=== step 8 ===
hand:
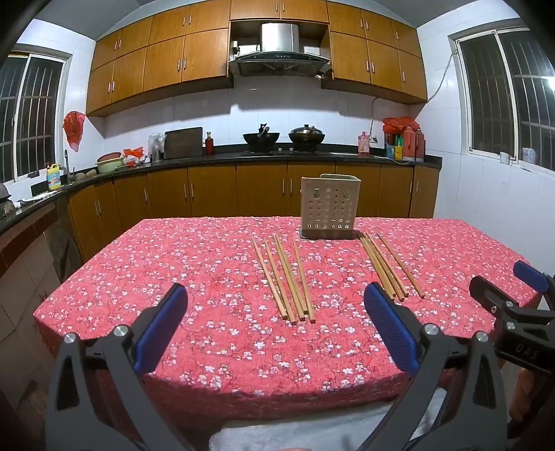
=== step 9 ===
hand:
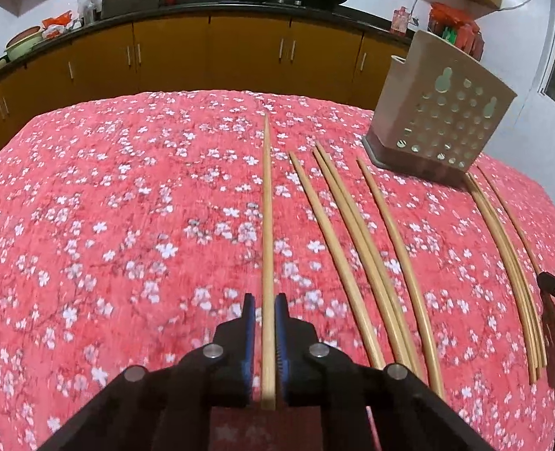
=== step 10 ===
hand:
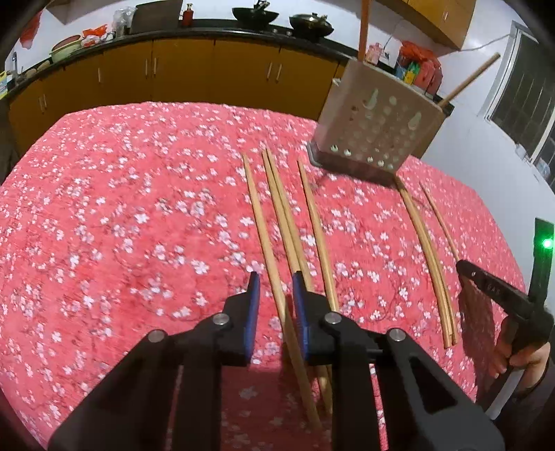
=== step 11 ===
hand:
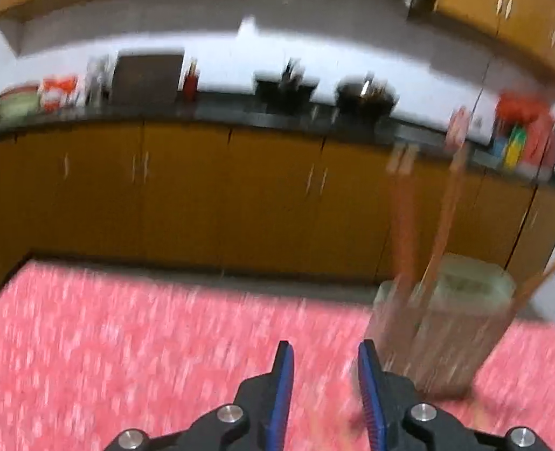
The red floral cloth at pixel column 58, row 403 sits 0.24m from the camera.
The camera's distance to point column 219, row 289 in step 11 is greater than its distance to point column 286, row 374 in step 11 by 1.39m.
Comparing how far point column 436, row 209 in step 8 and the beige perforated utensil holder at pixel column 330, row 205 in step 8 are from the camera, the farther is point column 436, row 209 in step 8.
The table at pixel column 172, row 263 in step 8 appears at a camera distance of 0.38m.
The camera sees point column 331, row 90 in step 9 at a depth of 1.22m.
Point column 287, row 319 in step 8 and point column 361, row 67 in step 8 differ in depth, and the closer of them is point column 287, row 319 in step 8.
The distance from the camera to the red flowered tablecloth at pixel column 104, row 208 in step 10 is 0.14m.
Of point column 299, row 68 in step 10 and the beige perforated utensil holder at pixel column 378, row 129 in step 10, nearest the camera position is the beige perforated utensil holder at pixel column 378, row 129 in step 10.
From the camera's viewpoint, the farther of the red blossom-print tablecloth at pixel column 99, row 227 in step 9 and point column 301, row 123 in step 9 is point column 301, row 123 in step 9.
